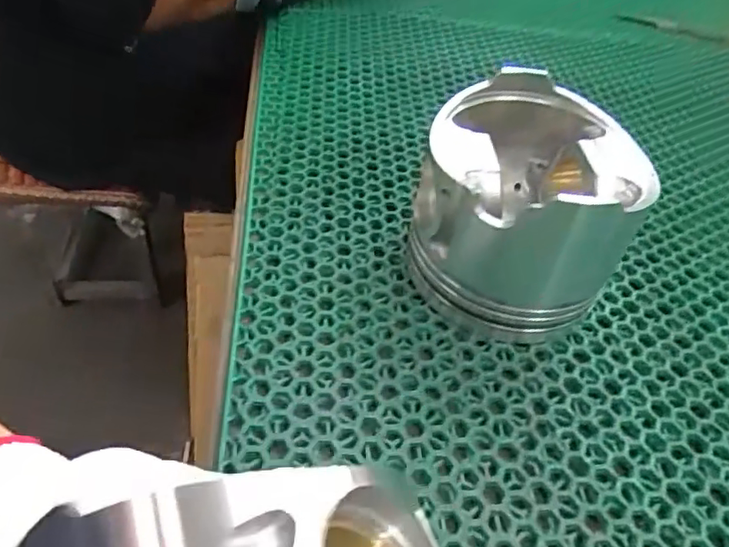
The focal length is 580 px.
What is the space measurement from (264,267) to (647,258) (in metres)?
0.239

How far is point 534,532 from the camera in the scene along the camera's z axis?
25.2 cm

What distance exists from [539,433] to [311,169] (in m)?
0.219

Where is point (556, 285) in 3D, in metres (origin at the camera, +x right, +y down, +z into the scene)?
(0.094, 0.005, 0.287)

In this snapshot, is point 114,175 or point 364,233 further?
point 114,175

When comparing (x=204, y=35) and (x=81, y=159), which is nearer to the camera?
(x=204, y=35)

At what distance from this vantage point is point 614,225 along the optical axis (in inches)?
10.01

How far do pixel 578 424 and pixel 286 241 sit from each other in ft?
0.610

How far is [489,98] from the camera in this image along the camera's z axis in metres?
0.319

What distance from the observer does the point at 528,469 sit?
0.885ft

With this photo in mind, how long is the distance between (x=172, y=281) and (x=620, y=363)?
862 millimetres

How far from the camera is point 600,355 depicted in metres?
0.316

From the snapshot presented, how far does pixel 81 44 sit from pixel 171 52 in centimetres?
11.5

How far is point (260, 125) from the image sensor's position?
0.423m

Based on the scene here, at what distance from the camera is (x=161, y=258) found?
3.238ft

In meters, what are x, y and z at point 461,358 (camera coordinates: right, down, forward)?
(0.050, 0.043, 0.306)

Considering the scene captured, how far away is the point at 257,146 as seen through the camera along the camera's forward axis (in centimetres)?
40.4

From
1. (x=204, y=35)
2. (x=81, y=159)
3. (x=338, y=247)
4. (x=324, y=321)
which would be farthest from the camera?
(x=81, y=159)

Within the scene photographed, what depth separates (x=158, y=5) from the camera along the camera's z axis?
53.3cm

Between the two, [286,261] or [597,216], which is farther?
[286,261]

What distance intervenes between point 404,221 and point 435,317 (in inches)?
3.06

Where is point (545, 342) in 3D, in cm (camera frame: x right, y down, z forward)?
(9.7, 3.6, 31.6)

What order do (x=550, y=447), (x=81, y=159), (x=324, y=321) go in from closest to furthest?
1. (x=550, y=447)
2. (x=324, y=321)
3. (x=81, y=159)
